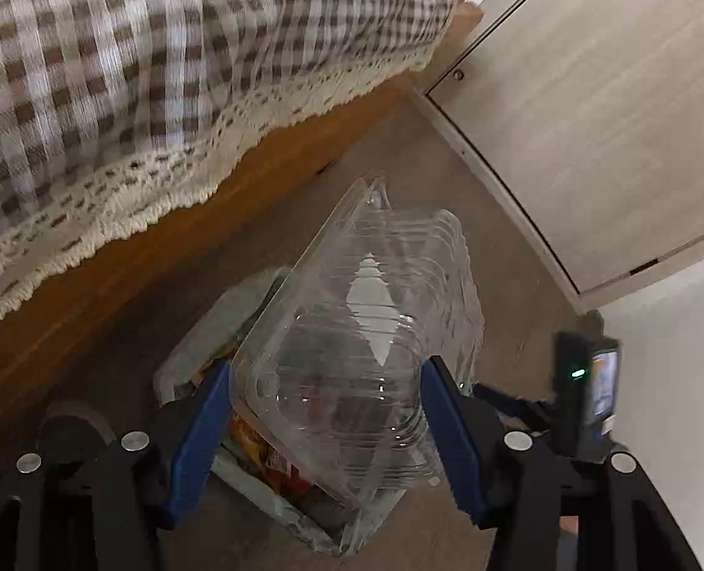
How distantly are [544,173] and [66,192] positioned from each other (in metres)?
1.088

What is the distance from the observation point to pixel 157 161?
0.127 m

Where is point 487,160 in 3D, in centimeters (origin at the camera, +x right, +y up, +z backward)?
(39.3, 35.1, -102.2)

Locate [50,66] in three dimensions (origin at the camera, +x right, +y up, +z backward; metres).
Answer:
(-0.086, 0.062, -0.072)

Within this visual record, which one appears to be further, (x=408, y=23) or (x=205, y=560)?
(x=205, y=560)

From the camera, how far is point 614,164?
804mm

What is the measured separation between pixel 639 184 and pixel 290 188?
89.9 centimetres

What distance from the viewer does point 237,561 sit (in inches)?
15.89

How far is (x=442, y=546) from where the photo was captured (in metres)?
0.573

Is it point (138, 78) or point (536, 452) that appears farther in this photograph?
point (138, 78)

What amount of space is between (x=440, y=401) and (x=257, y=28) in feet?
0.508

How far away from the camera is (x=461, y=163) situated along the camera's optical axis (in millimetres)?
1031

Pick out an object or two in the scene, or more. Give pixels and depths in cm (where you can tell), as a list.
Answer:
- clear plastic clamshell container (362, 350)
- checked bedspread (48, 35): 6.8 cm
- wood-grain door (644, 66)
- bin (198, 350): 31.1 cm

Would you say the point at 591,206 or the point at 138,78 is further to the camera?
the point at 591,206

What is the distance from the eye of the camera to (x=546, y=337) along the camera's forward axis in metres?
0.963

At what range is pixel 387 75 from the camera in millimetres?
297

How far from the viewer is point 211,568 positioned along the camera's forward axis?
38.2 cm

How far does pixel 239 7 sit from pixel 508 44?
93.0 cm
